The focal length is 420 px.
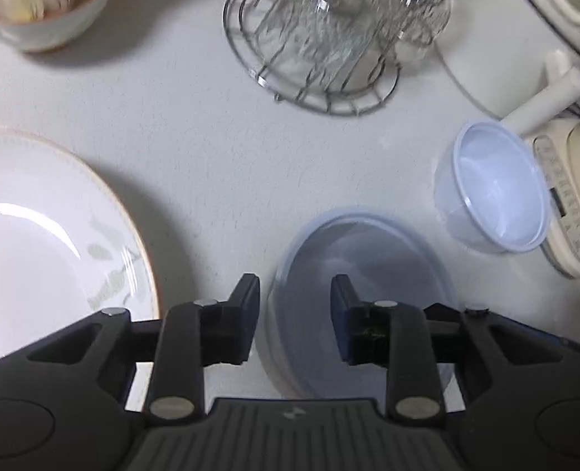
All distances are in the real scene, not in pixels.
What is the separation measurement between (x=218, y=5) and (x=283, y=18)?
104 millimetres

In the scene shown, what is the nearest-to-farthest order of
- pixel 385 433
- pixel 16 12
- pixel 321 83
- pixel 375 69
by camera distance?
pixel 385 433 → pixel 16 12 → pixel 321 83 → pixel 375 69

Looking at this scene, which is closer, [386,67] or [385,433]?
[385,433]

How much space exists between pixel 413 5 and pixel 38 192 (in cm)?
29.2

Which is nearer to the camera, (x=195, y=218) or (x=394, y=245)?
(x=394, y=245)

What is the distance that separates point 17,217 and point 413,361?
0.232 metres

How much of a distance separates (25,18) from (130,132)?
0.108m

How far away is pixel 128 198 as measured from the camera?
25.1cm

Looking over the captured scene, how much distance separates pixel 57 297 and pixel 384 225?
0.184m

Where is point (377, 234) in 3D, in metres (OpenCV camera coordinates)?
(0.044, 0.000, 0.210)

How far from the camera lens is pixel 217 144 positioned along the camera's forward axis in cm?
28.3

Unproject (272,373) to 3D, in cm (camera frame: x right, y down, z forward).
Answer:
(-1.0, 8.3, 24.1)

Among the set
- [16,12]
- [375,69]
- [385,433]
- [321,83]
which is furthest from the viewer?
[375,69]

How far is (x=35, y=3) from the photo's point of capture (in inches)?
7.18

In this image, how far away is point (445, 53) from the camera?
0.390 meters

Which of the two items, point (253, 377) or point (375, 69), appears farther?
point (375, 69)

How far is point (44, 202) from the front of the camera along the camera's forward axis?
0.213 metres

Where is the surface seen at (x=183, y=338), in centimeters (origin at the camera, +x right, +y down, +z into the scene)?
(-2.4, 2.3, 8.9)

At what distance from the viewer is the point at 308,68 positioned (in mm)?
282

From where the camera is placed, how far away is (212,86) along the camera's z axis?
0.971 feet

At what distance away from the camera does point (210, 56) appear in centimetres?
30.3

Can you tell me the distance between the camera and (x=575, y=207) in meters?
0.359

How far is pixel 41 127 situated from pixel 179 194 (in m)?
0.109
